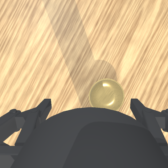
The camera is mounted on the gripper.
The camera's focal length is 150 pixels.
Operator: Distance between end-effector fingertips and the bowl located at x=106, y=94? No need to be exact.
Robot: ~25 centimetres
